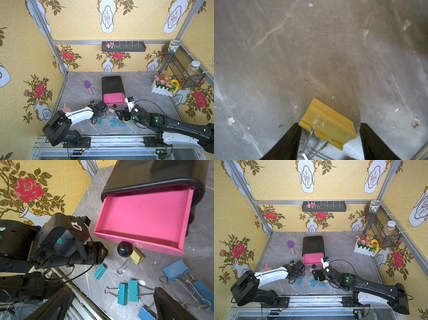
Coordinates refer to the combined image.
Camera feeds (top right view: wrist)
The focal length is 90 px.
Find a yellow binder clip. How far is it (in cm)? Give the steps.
Pixel: (327, 122)
Edge pixels: (300, 121), (342, 148)
Size in the image = √((342 - 300)² + (148 - 121)²) = 50 px
Physical size ≈ 5.2 cm
Depth = focal length × physical size / size in the image = 90 × 5.2 / 50 = 9.4 cm
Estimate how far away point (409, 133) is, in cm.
10.6
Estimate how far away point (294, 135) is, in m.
0.084
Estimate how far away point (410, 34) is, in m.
0.094
